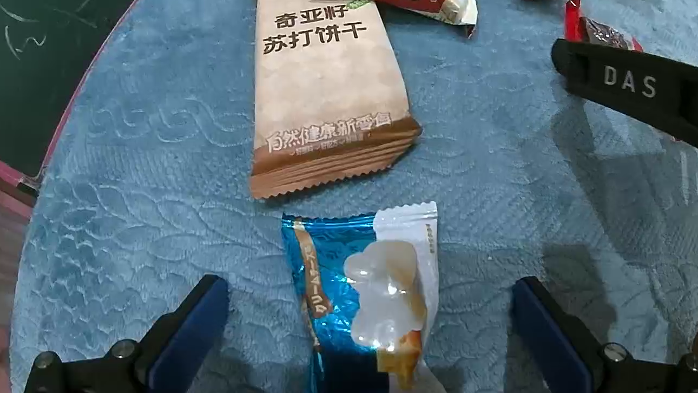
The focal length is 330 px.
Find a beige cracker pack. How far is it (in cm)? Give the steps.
Pixel: (330, 97)
Edge pixels: (255, 91), (396, 59)
Apparent size = sqrt((396 - 255)^2 + (91 - 59)^2) = 145 px
True size ≈ 5.7 cm
Distance = focal length * true size / apparent size = 330 * 5.7 / 145 = 13.0 cm
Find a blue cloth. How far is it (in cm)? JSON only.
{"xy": [547, 185], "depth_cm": 12.0}
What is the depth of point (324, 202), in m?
0.118
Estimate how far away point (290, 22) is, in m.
0.134
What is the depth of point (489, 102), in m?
0.135
